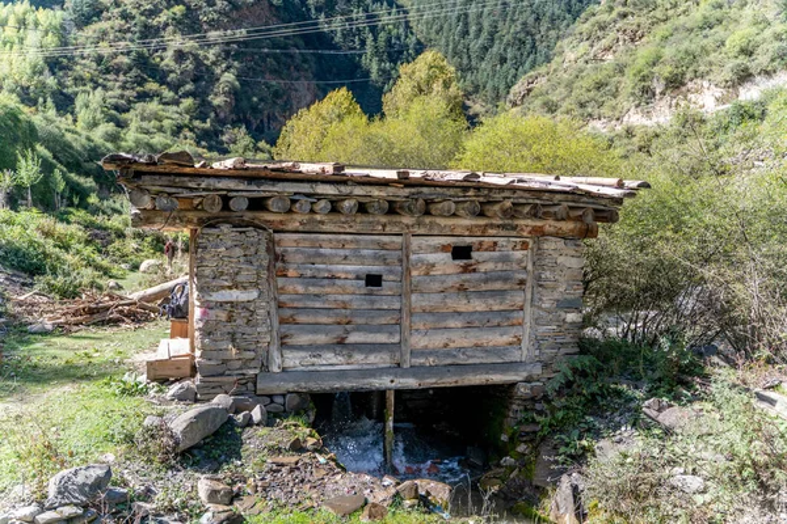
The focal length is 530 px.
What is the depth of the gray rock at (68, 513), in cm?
422.7
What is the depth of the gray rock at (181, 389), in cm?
653.9
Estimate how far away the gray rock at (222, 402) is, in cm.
635.9
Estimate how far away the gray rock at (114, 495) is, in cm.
459.4
